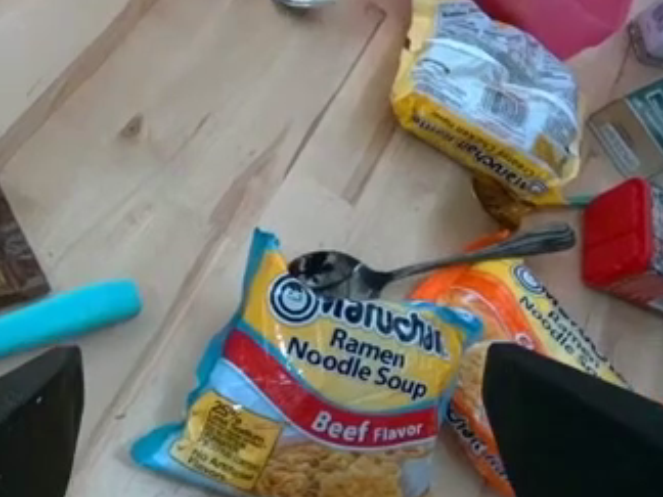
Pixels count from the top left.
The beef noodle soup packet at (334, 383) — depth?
11.0 inches
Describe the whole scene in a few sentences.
Several Maruchan ramen packets lie on a pale wooden surface, with a metal spoon resting on the beef flavor one. Around them are a turquoise handle-like object on the left, a red item on the right and something pink at the top. Two dark gripper fingers reach in from the lower corners.
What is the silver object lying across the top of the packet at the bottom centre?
A metal spoon
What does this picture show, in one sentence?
It shows packets of instant ramen, a spoon and assorted small items on a light wooden surface, seen from above a gripper.
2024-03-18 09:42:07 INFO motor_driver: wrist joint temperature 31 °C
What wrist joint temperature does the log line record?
The log records a wrist joint temperature of 31 °C.
